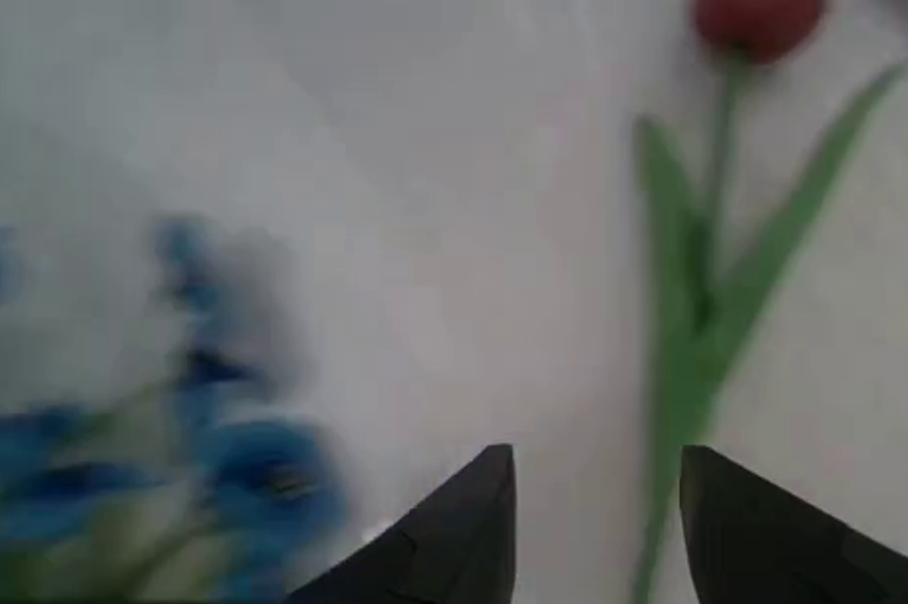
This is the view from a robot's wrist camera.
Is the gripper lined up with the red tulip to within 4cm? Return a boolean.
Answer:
False
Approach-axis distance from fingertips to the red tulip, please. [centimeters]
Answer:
Counting only the direction the gripper points, the red tulip is ahead of the jaw tips by 8.3cm.
